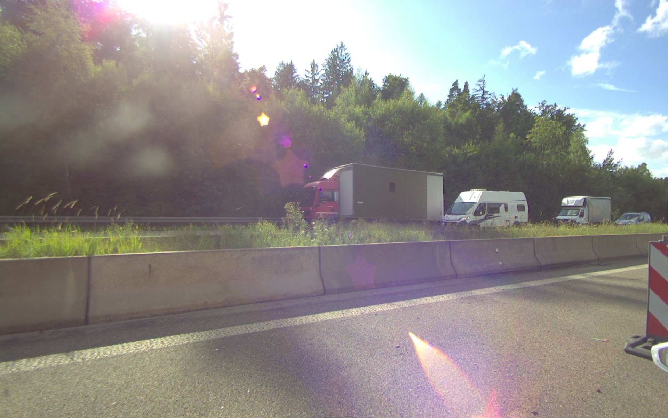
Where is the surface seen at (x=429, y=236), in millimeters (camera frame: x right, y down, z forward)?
(2416, 614, 8861)

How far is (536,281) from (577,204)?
35093 millimetres

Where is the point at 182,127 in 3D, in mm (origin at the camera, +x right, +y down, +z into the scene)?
(-11962, -6277, 26564)

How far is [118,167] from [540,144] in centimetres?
5258

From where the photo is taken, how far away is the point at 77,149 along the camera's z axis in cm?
2092

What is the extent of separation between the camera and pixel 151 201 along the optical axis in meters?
24.8

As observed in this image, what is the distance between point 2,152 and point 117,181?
6397 millimetres

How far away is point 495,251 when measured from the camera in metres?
9.08

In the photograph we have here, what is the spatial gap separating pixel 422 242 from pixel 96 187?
931 inches

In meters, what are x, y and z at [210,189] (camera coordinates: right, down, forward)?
(-9.30, -1.54, 25.24)

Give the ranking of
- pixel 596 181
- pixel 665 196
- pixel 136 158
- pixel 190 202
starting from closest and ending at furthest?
pixel 136 158 → pixel 190 202 → pixel 596 181 → pixel 665 196

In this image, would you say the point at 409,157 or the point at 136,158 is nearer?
the point at 136,158

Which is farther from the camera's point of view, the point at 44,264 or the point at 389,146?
the point at 389,146

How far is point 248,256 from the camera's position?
5737mm

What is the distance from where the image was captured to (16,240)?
4632mm

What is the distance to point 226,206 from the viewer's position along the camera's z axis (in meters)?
25.8

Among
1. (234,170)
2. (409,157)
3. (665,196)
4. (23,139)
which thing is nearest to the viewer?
(23,139)

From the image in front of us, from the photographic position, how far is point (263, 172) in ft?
92.6

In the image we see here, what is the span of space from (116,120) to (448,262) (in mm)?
22611

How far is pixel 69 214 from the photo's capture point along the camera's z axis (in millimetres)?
18847

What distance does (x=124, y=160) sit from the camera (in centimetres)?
2278

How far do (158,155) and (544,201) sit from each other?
4982 centimetres

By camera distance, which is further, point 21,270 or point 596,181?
point 596,181
